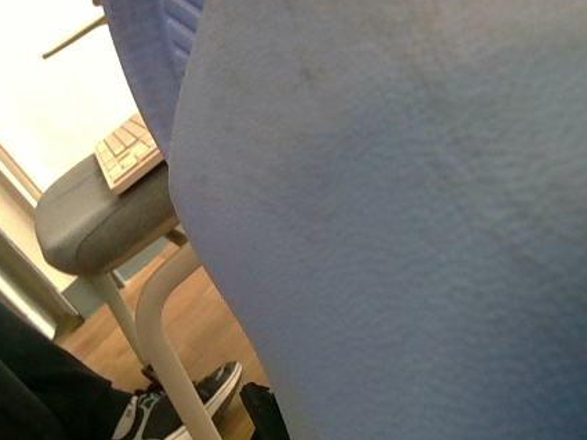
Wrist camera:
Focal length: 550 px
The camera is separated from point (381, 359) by 66 mm.
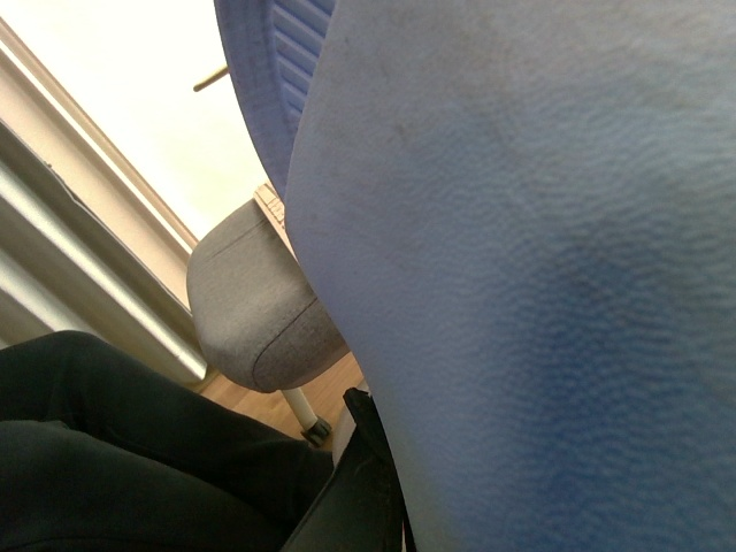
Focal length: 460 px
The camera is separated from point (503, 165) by 63 mm.
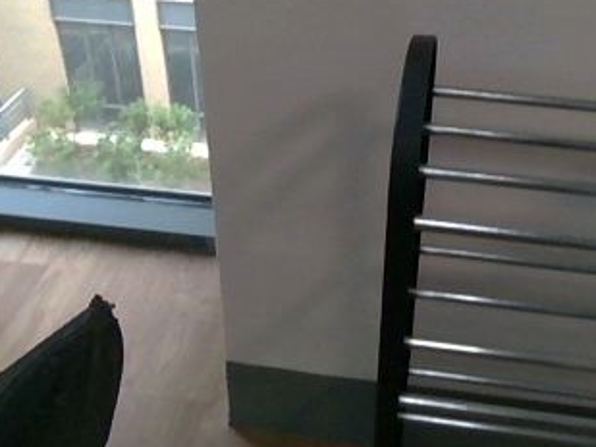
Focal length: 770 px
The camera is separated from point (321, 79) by 618 mm.
